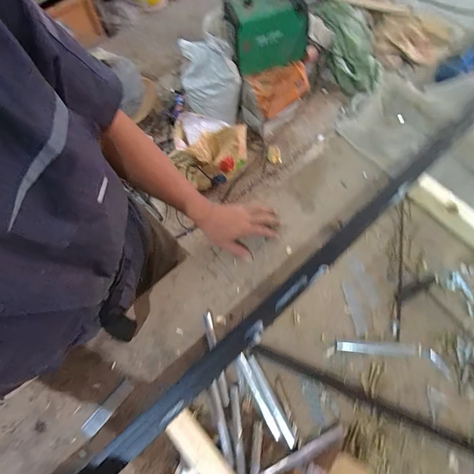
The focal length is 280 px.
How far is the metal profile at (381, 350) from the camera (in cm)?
53.2
